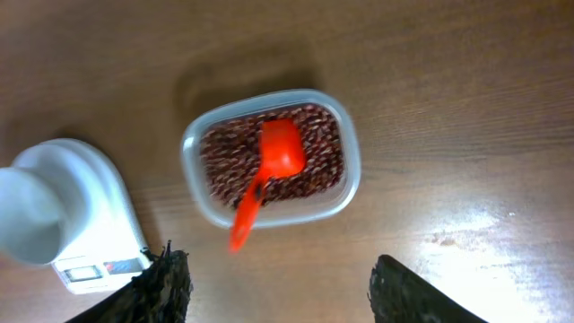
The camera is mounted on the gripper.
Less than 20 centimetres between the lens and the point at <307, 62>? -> No
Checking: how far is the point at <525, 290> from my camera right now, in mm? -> I'd say 318 millimetres.
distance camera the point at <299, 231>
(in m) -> That's 0.356 metres.
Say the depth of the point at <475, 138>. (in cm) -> 29.3 centimetres from the camera.
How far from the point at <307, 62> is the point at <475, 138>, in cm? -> Roughly 19.0 centimetres.
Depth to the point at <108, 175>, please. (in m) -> It's 0.367 metres away.
